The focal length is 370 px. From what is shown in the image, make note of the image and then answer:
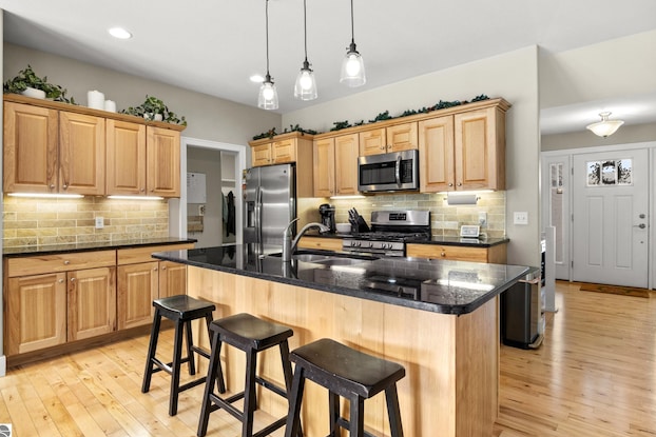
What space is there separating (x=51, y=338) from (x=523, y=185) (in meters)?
4.43

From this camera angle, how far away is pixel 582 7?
285cm

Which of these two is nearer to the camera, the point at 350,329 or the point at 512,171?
the point at 350,329

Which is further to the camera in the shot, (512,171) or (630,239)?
(630,239)

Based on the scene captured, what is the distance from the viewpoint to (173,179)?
13.6 feet

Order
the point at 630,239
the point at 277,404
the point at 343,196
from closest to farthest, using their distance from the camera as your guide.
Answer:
the point at 277,404
the point at 343,196
the point at 630,239

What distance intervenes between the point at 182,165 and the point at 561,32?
421 centimetres

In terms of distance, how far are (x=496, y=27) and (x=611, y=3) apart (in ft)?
2.62

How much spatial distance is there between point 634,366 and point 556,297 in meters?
2.38

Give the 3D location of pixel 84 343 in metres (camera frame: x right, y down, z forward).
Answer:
(-2.19, 1.13, 3.34)

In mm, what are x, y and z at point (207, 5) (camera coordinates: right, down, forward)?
(-910, -1606, 2772)

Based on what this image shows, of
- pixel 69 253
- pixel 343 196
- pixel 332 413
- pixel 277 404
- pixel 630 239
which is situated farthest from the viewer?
pixel 630 239

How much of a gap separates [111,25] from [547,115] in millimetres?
4774

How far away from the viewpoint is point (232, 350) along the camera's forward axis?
7.97 feet

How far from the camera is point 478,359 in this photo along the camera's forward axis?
1673 mm

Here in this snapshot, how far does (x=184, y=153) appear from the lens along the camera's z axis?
4.58 meters

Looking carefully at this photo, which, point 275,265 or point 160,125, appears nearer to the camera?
point 275,265

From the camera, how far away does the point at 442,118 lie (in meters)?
3.76

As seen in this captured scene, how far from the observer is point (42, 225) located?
3.46m

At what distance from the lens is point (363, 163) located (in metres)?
4.42

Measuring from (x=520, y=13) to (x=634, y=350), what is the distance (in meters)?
3.02

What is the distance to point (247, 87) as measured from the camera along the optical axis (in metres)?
4.56

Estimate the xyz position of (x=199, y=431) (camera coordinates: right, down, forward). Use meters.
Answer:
(-0.70, 1.16, 2.01)
